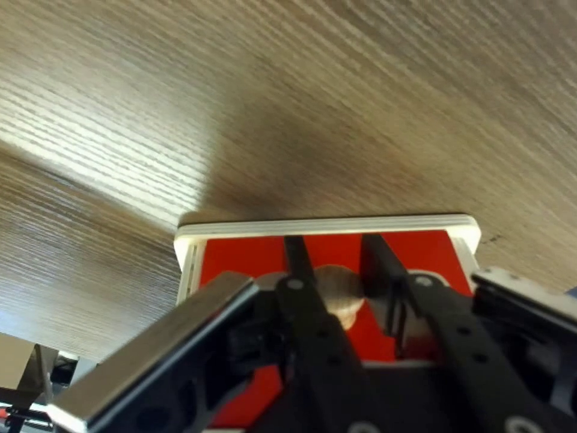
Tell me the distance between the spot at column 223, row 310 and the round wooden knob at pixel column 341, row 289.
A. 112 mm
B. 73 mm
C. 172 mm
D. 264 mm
B
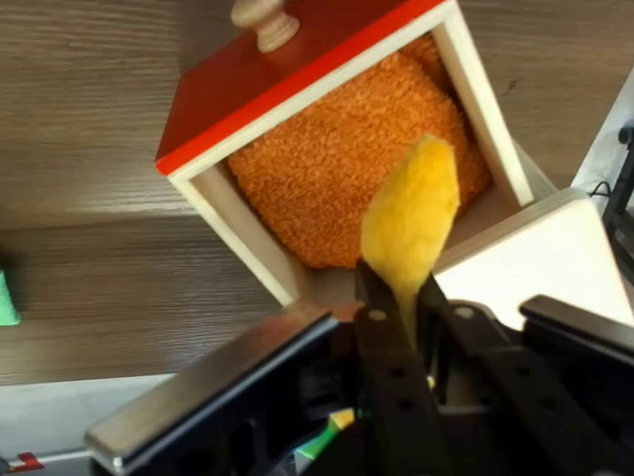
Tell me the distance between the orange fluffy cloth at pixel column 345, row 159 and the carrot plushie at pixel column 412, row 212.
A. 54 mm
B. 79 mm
B
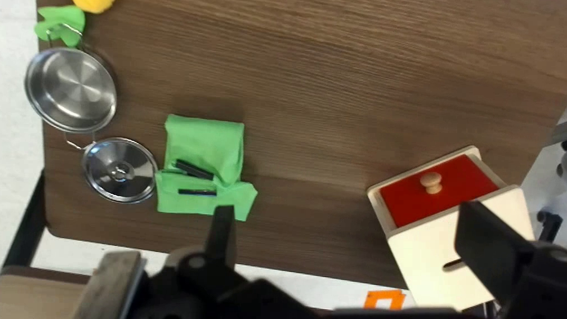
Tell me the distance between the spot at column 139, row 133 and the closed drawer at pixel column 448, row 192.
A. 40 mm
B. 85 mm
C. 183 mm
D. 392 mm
D
